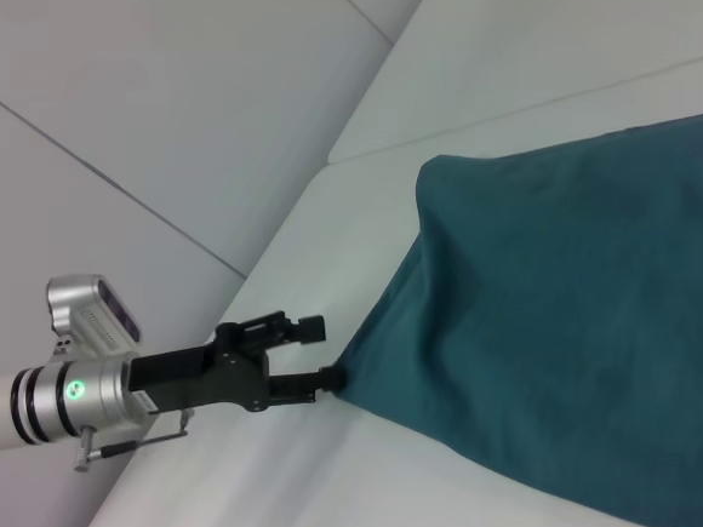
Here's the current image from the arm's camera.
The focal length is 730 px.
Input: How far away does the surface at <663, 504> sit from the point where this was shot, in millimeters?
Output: 309
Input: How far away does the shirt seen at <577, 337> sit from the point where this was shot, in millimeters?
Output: 406
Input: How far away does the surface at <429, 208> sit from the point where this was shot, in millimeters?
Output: 582
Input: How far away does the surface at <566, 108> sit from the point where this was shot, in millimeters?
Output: 561
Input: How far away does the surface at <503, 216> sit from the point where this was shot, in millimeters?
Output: 525
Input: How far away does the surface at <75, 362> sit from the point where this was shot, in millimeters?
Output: 526
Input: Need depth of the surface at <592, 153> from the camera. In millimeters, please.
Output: 498
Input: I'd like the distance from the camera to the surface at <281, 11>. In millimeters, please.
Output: 970
